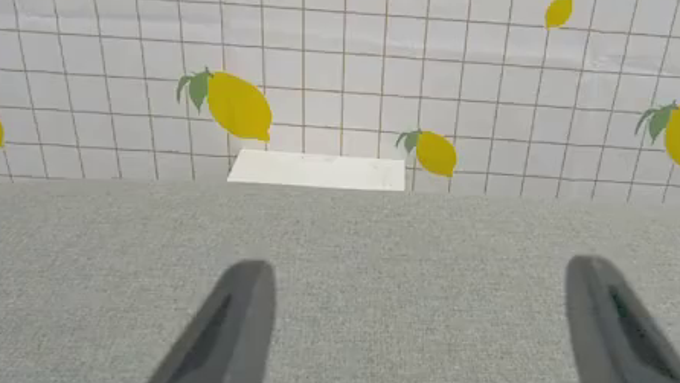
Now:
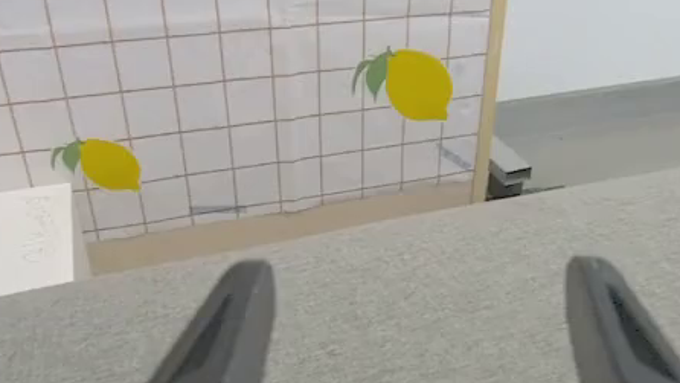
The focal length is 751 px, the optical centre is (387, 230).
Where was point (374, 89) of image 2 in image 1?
[654, 134]
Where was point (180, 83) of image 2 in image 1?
[502, 101]
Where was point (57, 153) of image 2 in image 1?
[402, 136]
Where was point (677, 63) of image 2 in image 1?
out of view
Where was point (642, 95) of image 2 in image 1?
out of view
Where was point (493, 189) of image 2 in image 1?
out of view
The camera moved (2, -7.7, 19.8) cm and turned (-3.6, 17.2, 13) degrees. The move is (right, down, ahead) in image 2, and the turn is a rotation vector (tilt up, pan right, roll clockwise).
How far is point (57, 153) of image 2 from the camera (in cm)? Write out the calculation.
In image 1: (402, 136)
Lens distortion: small
With the camera's turn undone = (402, 136) rotated by (3.6, -17.2, -13) degrees = (143, 108)
Shift in x = 143 - 57 = 86 px
Pixels from centre = 143 - 387 = -244 px
Depth = (focal length × move right - pixels from centre × move ahead) / shift = (751 × 2 - (-244) × 19.8) / 86 = (1502 - (-4831.2)) / 86 = 6333.2 / 86 = 73.6 cm
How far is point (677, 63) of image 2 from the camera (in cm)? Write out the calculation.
In image 1: out of view, so can't triangulate
Estimated depth ≈ 118.9 cm
